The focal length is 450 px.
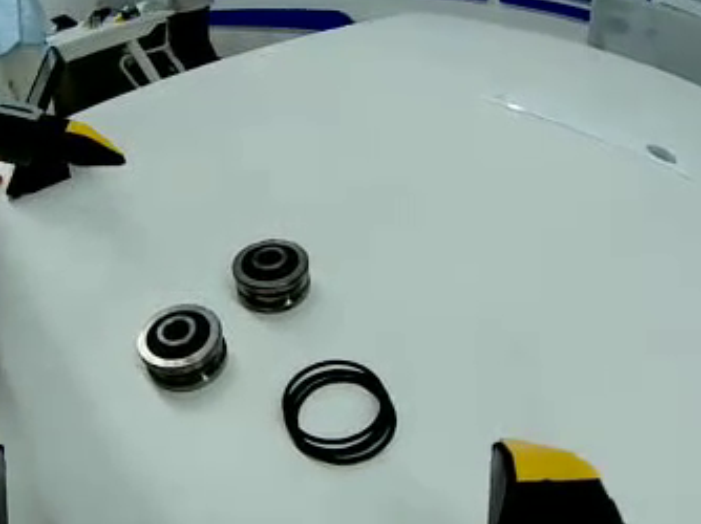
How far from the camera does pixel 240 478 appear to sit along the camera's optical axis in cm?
15.8

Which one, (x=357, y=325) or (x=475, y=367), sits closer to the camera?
(x=475, y=367)

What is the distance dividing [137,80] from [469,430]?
2.157 m

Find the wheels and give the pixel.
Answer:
(181, 344)

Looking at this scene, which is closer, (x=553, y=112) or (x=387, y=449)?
(x=387, y=449)

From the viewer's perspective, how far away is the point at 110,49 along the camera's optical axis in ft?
5.668

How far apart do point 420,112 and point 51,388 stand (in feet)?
1.403

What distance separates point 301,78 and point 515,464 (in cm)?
57.7

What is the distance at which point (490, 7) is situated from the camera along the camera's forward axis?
1.930 m

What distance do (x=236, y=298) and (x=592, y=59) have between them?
853 millimetres

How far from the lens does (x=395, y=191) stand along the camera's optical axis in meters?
0.327

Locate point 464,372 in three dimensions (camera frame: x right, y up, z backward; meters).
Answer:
(0.056, -0.051, -0.202)

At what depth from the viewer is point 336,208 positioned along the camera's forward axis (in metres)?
0.312

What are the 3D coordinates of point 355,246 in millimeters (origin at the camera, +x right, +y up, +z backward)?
(3, 10, -276)

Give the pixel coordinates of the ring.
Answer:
(338, 411)

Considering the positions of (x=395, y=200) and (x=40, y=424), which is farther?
(x=395, y=200)

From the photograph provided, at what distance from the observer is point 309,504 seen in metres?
0.152

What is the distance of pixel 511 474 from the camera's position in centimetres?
9.6

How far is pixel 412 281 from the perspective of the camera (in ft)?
0.822
